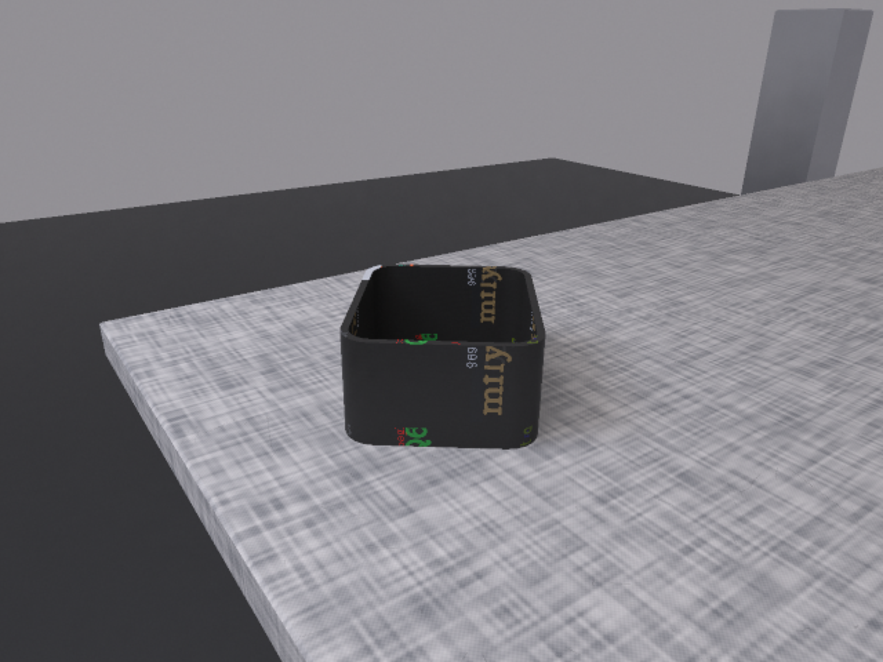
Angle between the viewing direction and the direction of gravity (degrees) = 67
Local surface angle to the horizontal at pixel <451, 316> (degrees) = 90
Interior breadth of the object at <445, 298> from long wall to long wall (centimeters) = 10.0
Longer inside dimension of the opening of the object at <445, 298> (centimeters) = 12.2
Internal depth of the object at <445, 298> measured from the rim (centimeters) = 5.7
